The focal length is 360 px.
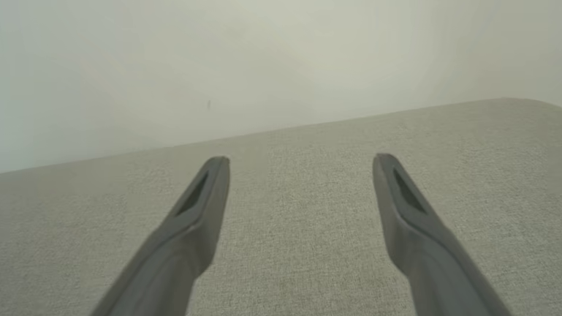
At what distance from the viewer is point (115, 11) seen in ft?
1.806

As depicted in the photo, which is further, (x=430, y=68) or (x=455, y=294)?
(x=430, y=68)

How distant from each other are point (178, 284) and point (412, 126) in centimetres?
37.5

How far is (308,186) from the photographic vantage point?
0.319 m

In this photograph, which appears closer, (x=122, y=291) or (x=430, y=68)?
(x=122, y=291)

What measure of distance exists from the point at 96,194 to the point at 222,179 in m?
0.320

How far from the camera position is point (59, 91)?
60.9 cm

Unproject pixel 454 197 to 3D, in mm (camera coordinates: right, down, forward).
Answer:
(140, 32, 274)

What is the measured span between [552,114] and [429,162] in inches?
8.01

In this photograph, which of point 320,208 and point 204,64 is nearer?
point 320,208

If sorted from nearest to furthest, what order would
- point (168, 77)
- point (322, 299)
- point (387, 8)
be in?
point (322, 299) < point (387, 8) < point (168, 77)

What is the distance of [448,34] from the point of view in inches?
21.21

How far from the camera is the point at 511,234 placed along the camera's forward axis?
0.231 metres

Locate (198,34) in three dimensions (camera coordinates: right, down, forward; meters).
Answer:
(-0.124, -0.189, 0.560)

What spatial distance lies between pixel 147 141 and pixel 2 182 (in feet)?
0.735

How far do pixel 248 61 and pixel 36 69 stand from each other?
1.100ft

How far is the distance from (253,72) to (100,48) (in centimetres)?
23.6

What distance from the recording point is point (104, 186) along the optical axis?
387mm

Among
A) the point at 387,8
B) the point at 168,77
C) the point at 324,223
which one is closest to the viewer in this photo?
the point at 324,223

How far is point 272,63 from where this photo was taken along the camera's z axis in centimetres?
57.3

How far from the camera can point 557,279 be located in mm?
196

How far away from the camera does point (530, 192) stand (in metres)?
0.265

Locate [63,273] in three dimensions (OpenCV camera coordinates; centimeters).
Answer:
(-15.9, 8.5, 27.6)
